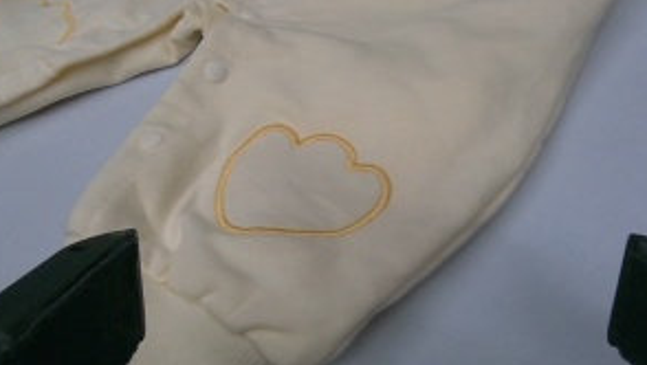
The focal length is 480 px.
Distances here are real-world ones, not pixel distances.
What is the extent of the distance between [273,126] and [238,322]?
87 mm

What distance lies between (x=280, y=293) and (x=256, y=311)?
11 mm

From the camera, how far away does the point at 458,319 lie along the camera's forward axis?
0.14 m

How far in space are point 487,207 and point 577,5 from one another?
0.11 metres

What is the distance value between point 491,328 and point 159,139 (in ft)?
0.44

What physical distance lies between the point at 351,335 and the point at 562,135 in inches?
4.38

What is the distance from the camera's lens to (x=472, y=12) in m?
0.21

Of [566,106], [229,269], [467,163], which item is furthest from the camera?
[566,106]

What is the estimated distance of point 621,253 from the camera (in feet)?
0.48

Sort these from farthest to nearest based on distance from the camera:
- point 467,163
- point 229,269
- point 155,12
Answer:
1. point 155,12
2. point 467,163
3. point 229,269

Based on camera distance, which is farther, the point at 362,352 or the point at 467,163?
the point at 467,163

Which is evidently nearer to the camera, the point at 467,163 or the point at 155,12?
the point at 467,163

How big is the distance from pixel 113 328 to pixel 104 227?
95mm

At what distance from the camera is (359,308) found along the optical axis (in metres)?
0.14

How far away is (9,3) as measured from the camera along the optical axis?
0.945 ft

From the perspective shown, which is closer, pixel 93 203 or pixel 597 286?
pixel 597 286

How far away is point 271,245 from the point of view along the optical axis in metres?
0.15

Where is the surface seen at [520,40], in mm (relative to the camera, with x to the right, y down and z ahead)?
(79, -57, 193)

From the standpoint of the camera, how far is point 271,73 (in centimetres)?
20.0

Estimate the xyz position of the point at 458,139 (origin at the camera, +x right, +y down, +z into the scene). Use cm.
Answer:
(4.7, -1.5, 16.8)

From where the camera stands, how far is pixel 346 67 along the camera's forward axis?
0.20 m

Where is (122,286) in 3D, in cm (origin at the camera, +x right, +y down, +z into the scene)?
(-3.3, 1.7, 7.9)

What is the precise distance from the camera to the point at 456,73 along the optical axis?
0.601 feet
